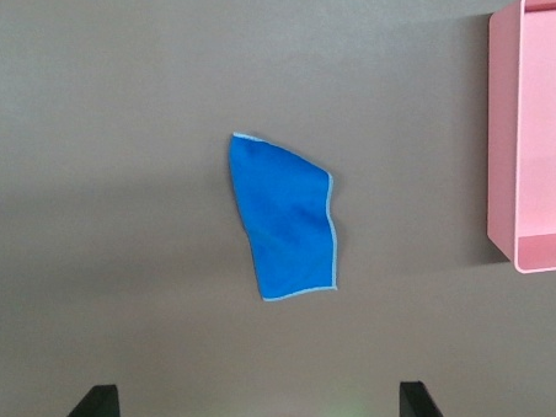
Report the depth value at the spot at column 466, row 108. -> around 61.2 cm
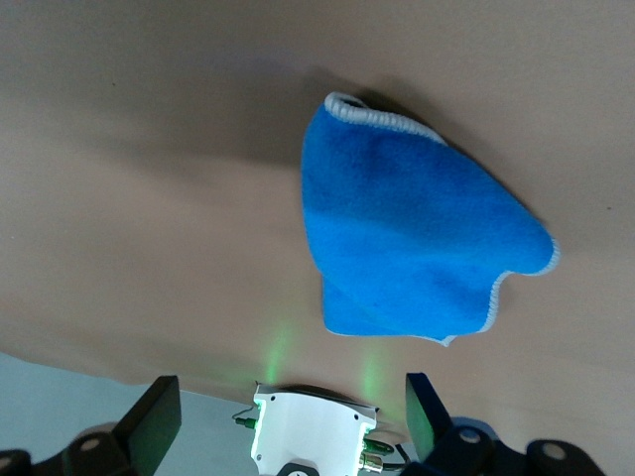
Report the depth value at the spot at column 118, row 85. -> around 17.8 cm
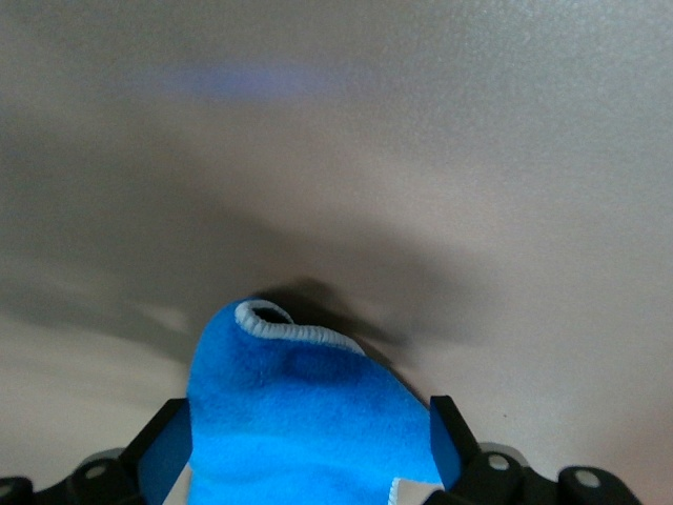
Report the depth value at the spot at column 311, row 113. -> around 10.5 cm
